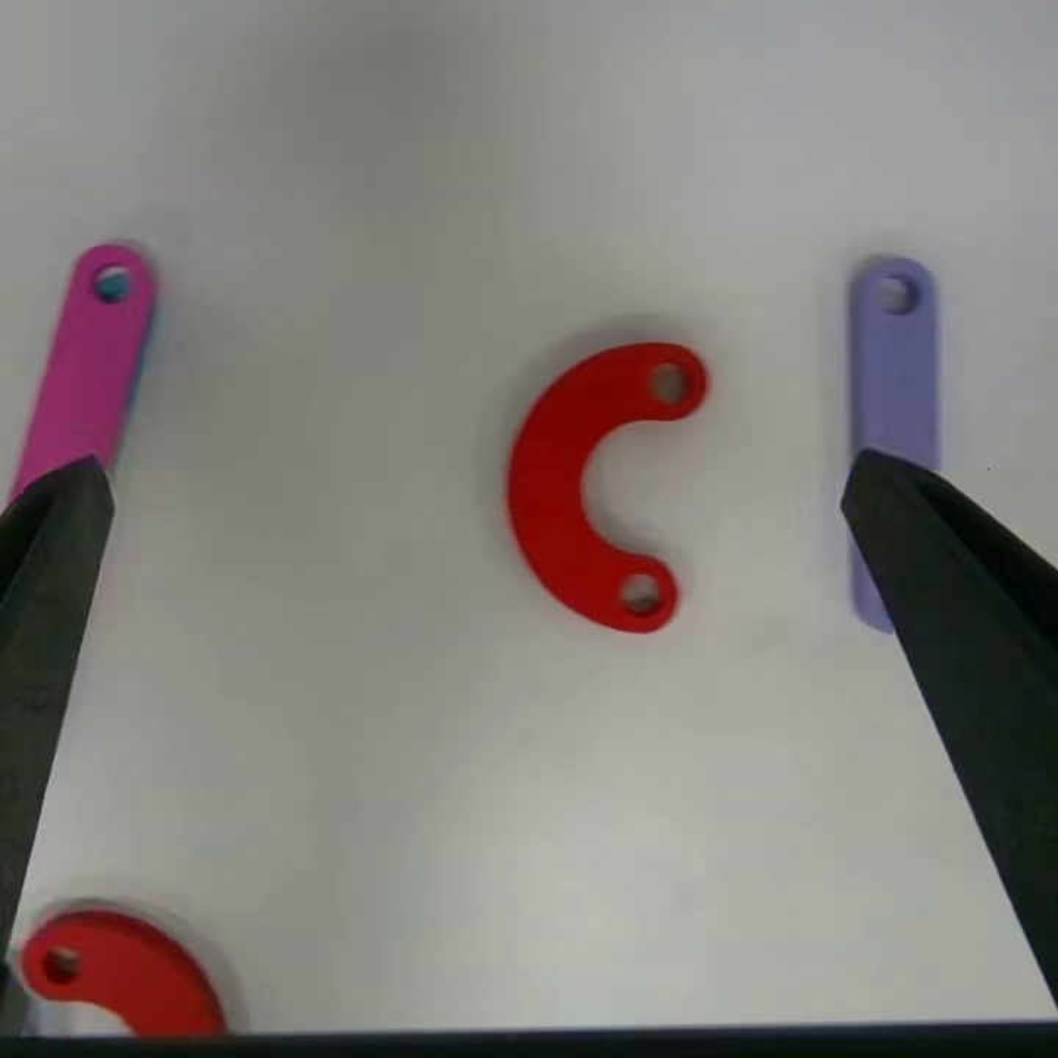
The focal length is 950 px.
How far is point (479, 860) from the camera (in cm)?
23.4
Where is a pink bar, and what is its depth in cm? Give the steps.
Pixel: (93, 369)
Endpoints: (47, 364), (132, 387)
Size in the image = sqrt((132 - 47)**2 + (387 - 364)**2) = 88 px
Actual size ~ 2.1 cm
Distance = focal length * actual size / size in the image = 950 * 2.1 / 88 = 22.7 cm
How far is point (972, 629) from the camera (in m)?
0.093
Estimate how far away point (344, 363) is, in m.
0.232
